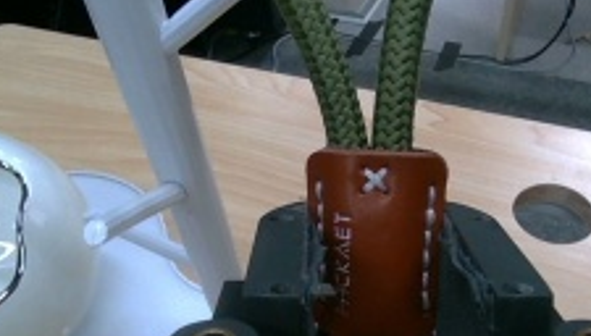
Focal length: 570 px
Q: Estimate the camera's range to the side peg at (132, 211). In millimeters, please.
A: In this image, the depth of the side peg at (132, 211) is roughly 168 millimetres.
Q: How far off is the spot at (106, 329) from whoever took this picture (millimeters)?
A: The camera depth at the spot at (106, 329) is 307 millimetres.
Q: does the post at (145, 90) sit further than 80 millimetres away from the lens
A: Yes.
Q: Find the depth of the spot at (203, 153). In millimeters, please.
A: The range from the camera to the spot at (203, 153) is 200 millimetres.
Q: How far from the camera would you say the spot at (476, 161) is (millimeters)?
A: The z-distance from the camera to the spot at (476, 161) is 385 millimetres.
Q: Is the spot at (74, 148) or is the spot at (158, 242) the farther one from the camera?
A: Of the spot at (74, 148) and the spot at (158, 242), the camera is farther from the spot at (74, 148).
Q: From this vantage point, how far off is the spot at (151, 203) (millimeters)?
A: From where the picture was taken, the spot at (151, 203) is about 178 millimetres away.
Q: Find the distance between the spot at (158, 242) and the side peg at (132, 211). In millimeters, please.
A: The straight-line distance between the spot at (158, 242) and the side peg at (132, 211) is 77 millimetres.
